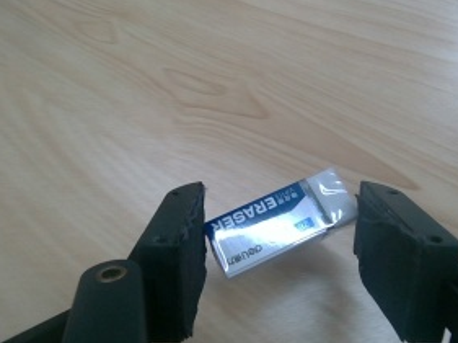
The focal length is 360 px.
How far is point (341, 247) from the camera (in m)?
0.135
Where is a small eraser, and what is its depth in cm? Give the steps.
Pixel: (310, 208)
Edges: (214, 251), (346, 191)
Span in pixels = √((346 - 214)² + (251 - 191)²) = 145 px
Real span ≈ 3.7 cm
Depth = focal length × real span / span in pixels = 360 × 3.7 / 145 = 9.2 cm
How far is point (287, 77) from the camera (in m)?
0.175
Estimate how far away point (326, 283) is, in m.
0.129
